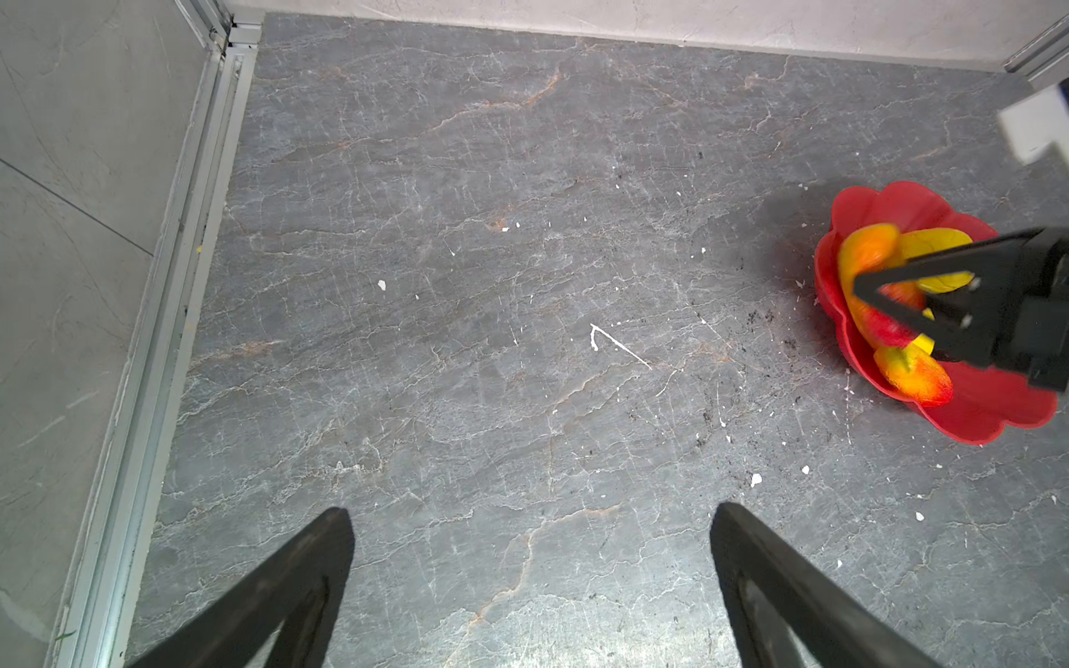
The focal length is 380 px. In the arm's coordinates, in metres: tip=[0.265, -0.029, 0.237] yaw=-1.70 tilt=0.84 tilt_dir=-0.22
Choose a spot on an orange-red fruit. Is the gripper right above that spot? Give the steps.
Orange-red fruit: pixel (917, 375)
Where the gripper would land: (500, 498)
Offset right in the picture ≈ 0.368 m
Offset up in the picture ≈ 0.091 m
Picture right, in the arm's axes = (cos(yaw), sin(yaw)) = (cos(-1.70), sin(-1.70)) = (-0.129, -0.992)
Picture up, in the arm's axes = (-sin(yaw), cos(yaw)) = (0.992, -0.129)
Move = offset right × picture right + offset up × picture up = 0.368 × (-0.129, -0.992) + 0.091 × (0.992, -0.129) = (0.043, -0.377) m
New position = tip + move = (0.265, -0.029) + (0.043, -0.377) = (0.308, -0.406) m
Distance to move = √(0.043² + (-0.377)²) = 0.379 m
Lined up (within 0.02 m)? 0.379 ≥ 0.02, so no
